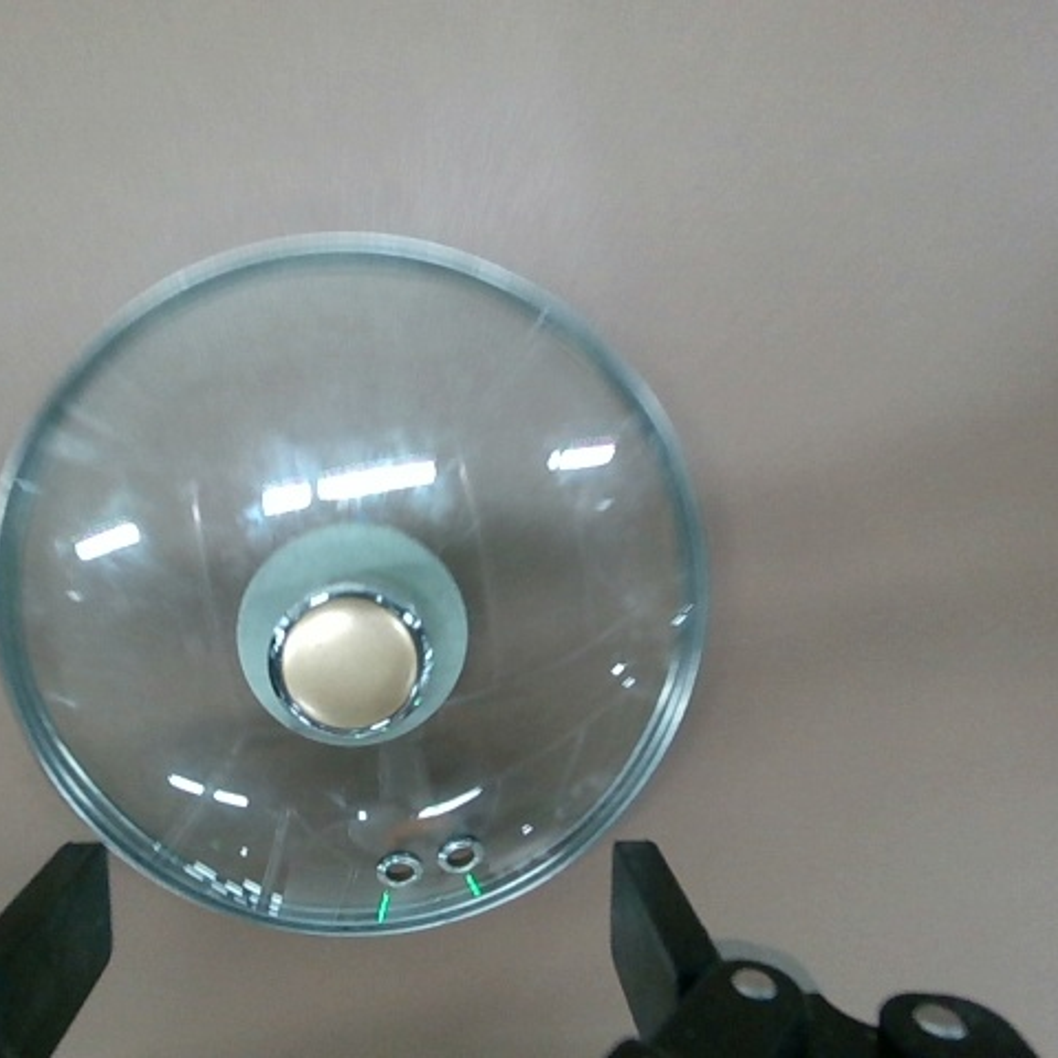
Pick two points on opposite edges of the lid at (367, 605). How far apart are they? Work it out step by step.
True size ≈ 23.8 cm
Edges: (101, 339), (599, 837)
Size in the image = sqrt((599 - 101)^2 + (837 - 339)^2) = 704 px
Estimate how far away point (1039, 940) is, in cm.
32.1
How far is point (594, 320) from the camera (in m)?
0.28
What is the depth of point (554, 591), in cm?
29.2
